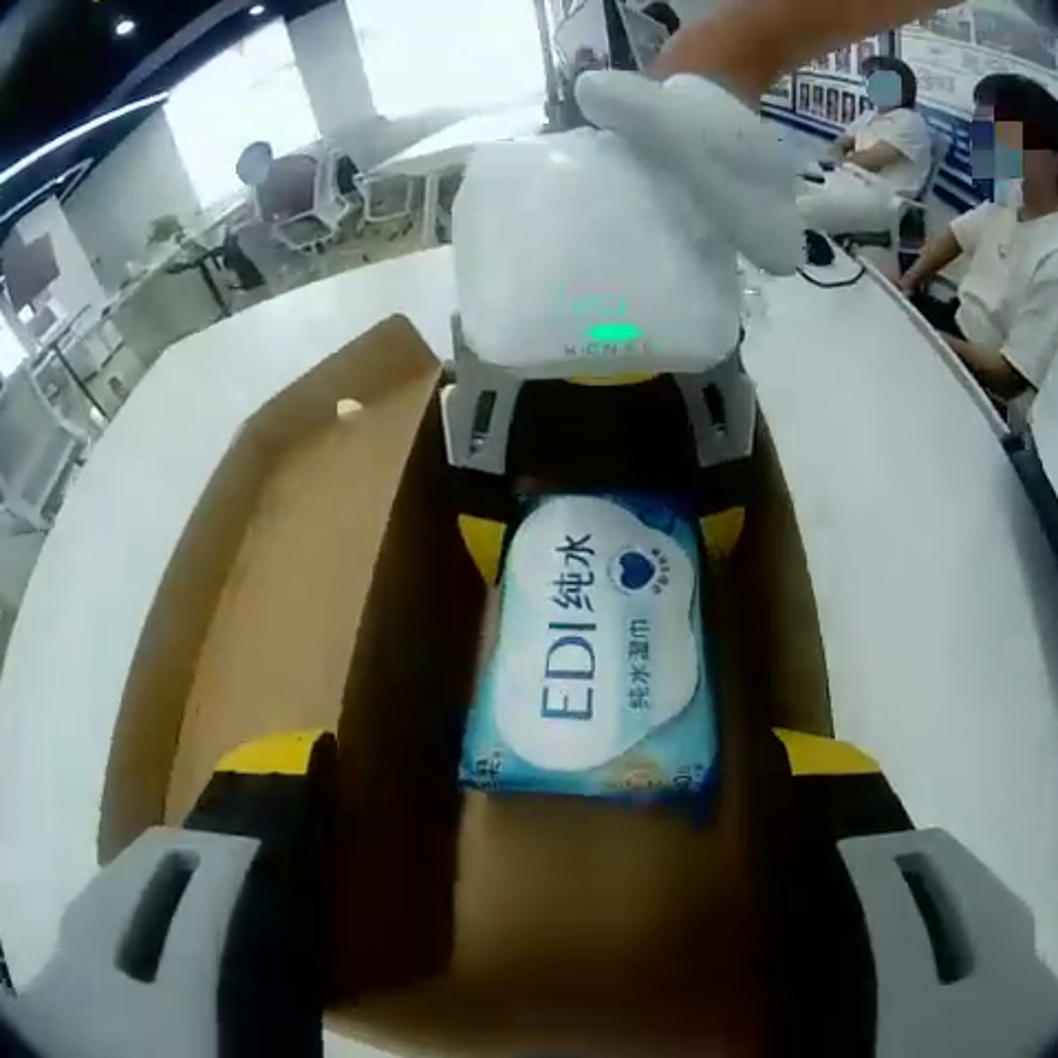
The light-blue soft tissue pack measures 8 centimeters across.
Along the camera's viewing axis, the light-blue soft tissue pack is 15 centimeters out.
